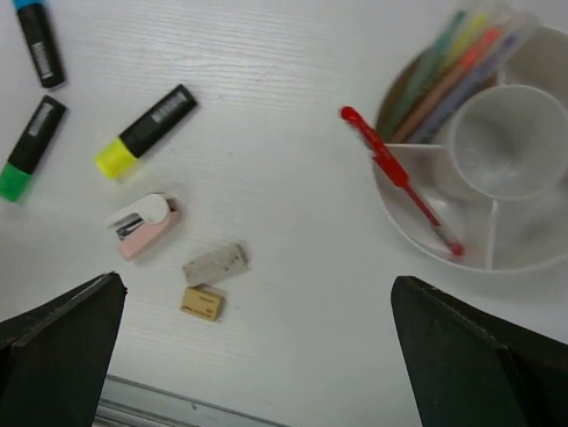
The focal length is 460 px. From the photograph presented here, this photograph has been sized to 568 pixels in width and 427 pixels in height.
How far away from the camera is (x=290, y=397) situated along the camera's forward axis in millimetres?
393

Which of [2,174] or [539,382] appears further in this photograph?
[2,174]

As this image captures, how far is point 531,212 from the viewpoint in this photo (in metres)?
0.36

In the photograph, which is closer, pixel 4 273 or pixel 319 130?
pixel 319 130

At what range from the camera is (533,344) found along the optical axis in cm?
8.9

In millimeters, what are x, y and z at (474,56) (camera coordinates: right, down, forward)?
(111, -92, 275)

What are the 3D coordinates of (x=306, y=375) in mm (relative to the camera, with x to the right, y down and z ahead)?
(19, 138, 390)

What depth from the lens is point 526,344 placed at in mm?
88

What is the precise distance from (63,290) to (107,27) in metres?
0.25

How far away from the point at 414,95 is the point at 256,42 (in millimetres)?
154

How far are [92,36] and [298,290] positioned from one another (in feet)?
0.97

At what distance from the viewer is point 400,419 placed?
0.38 m

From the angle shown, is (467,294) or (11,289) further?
(11,289)

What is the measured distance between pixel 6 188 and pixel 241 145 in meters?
0.23

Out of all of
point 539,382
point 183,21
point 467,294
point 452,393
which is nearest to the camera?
point 539,382

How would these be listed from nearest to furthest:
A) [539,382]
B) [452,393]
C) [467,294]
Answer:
[539,382]
[452,393]
[467,294]

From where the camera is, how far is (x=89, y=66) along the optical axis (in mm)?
409

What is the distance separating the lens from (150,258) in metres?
0.41

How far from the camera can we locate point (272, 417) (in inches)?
15.58

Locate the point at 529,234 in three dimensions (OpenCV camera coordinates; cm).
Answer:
(18.7, 1.7, 35.9)

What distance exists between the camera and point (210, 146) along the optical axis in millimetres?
395

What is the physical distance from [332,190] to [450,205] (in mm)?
92
